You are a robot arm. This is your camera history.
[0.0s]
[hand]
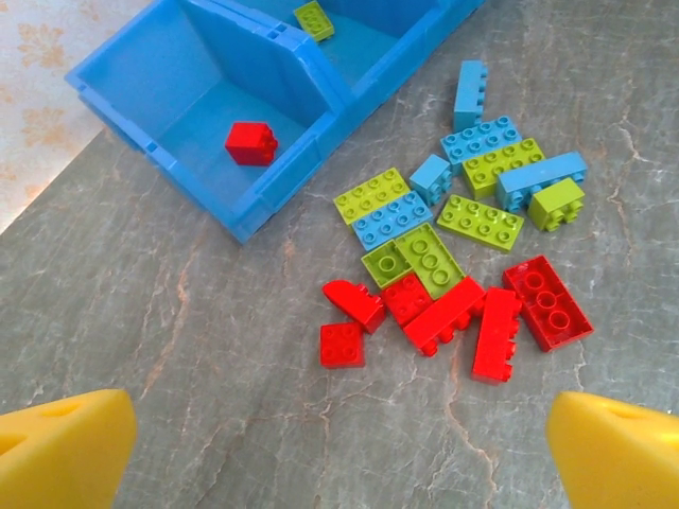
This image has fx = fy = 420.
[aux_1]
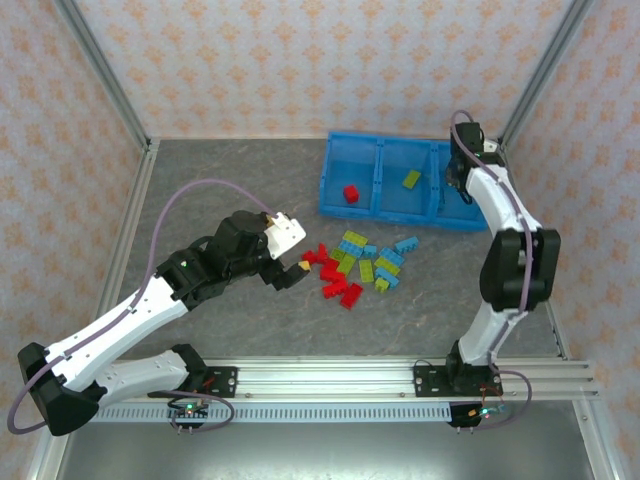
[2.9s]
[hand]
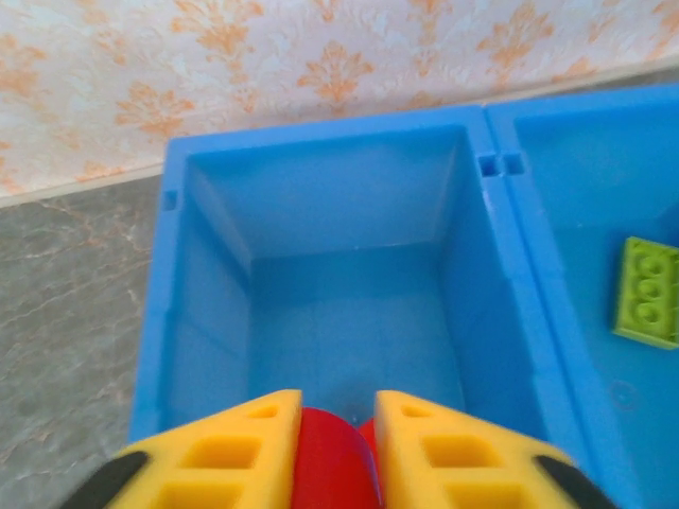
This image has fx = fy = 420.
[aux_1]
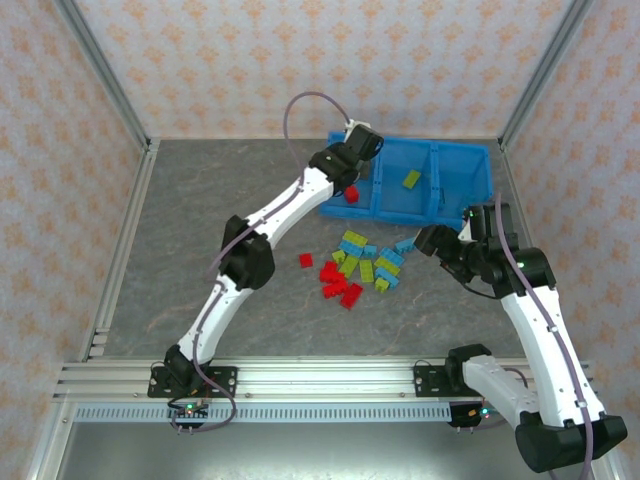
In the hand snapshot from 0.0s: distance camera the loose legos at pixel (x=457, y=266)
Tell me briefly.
Looks like 33.1 cm.
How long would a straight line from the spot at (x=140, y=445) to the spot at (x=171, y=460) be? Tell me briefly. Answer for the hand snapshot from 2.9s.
Just about 0.8 cm.
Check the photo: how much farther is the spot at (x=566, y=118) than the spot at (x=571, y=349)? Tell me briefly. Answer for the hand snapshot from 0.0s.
8.1 cm behind.
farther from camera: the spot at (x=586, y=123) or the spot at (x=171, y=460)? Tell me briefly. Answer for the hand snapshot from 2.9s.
It's the spot at (x=586, y=123).
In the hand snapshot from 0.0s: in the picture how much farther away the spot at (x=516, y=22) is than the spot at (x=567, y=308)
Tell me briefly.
15.0 cm behind.
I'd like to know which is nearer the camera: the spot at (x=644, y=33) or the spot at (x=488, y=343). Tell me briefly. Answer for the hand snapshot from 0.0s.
It looks like the spot at (x=488, y=343) is nearer.
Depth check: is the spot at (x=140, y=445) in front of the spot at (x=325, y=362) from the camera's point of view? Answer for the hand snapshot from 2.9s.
Yes
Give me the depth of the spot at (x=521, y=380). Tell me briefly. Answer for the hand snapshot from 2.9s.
Its depth is about 15.1 cm.
